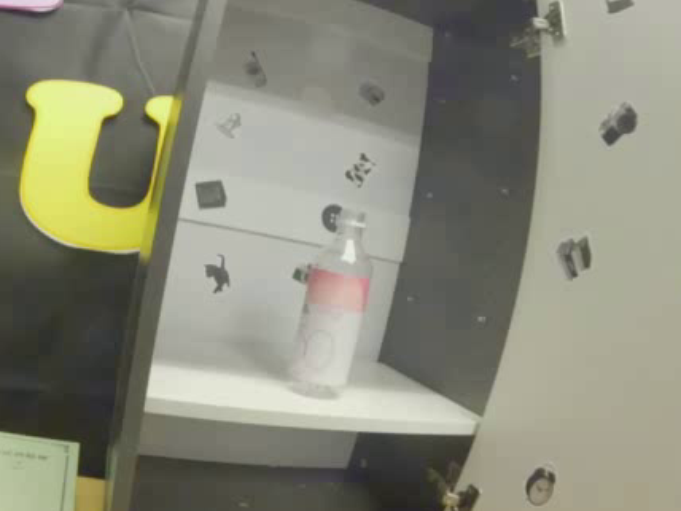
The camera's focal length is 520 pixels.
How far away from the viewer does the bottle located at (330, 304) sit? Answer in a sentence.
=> The estimated depth of the bottle located at (330, 304) from the camera is 0.519 meters.
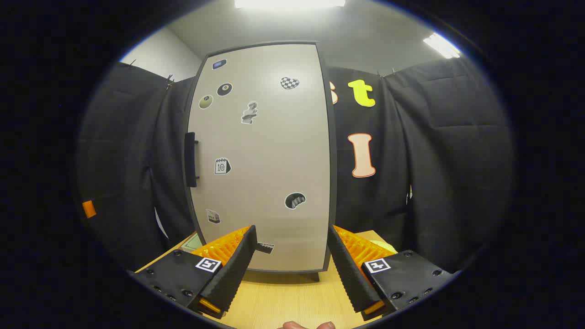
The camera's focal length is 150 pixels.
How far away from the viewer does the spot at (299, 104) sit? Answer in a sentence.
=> The estimated depth of the spot at (299, 104) from the camera is 0.303 meters.
